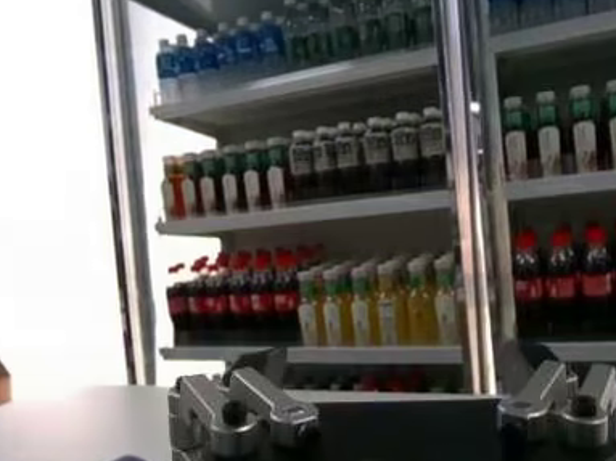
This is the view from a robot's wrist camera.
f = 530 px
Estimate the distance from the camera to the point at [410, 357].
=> Approx. 1.22 meters.
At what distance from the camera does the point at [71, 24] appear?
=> Approx. 2.57 meters.
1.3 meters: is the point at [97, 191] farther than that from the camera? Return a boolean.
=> True
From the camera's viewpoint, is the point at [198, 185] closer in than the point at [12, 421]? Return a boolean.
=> False
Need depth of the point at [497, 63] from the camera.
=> Approx. 1.17 meters.
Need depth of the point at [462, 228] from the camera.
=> Approx. 1.07 meters.
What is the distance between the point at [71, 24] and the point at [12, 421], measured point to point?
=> Approx. 2.21 meters.
